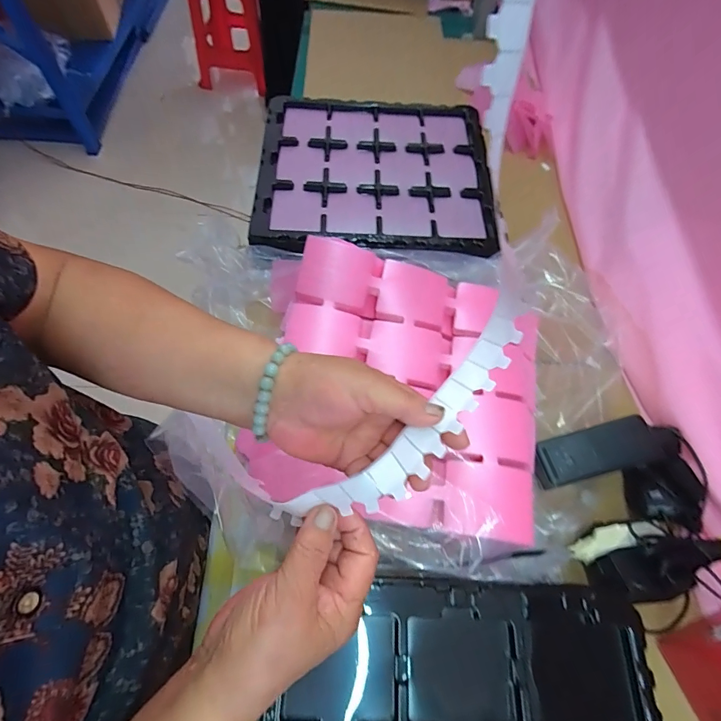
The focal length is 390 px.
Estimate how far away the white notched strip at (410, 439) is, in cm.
27.5
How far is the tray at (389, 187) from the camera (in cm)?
63.1
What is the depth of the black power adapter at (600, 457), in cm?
46.8
